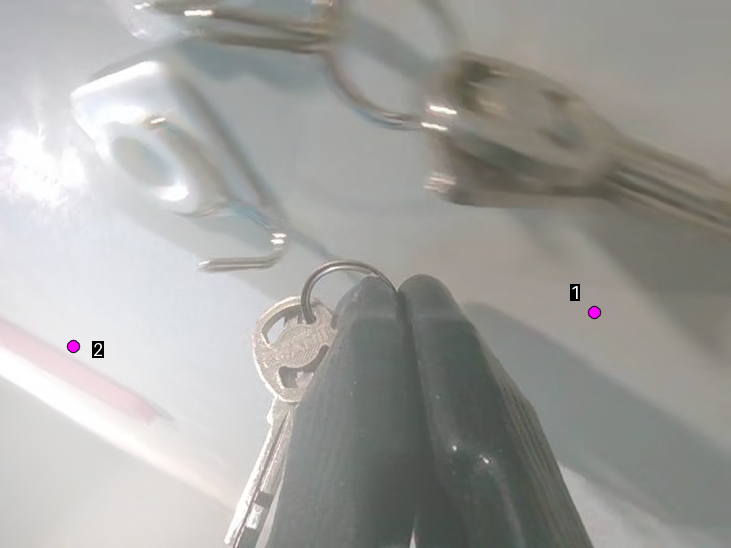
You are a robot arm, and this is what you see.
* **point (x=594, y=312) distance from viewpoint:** 9.3 centimeters
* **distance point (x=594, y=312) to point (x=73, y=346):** 43.1 centimeters
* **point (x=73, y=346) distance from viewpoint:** 39.8 centimeters
